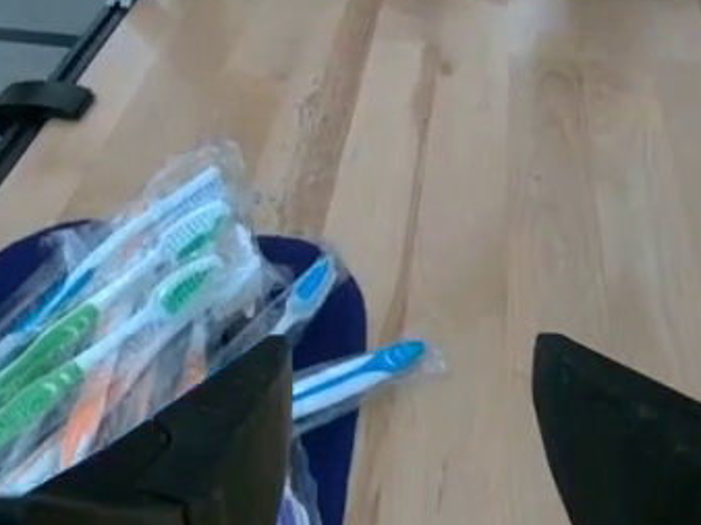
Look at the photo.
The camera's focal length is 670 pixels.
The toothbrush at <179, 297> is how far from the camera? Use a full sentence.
From the lens, the toothbrush at <179, 297> is about 259 mm away.
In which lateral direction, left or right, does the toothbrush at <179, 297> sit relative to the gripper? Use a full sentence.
Relative to the gripper, the toothbrush at <179, 297> is on the left.
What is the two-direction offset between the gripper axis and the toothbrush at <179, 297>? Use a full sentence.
The alignment correction needed for the toothbrush at <179, 297> in gripper coordinates is 75 mm to the left and 54 mm down.
